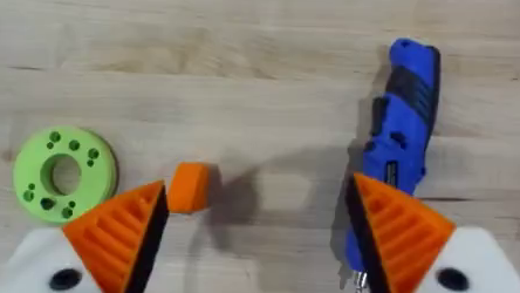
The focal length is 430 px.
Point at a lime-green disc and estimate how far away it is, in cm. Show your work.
Pixel: (57, 142)
Opposite edges: (17, 198), (107, 145)
Apparent size = √((107 − 17)² + (198 − 145)²) = 104 px
Actual size ≈ 9.2 cm
Depth = focal length × actual size ÷ apparent size = 430 × 9.2 ÷ 104 = 38.0 cm
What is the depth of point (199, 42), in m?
0.407
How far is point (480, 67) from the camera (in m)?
0.399
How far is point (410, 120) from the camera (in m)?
0.359
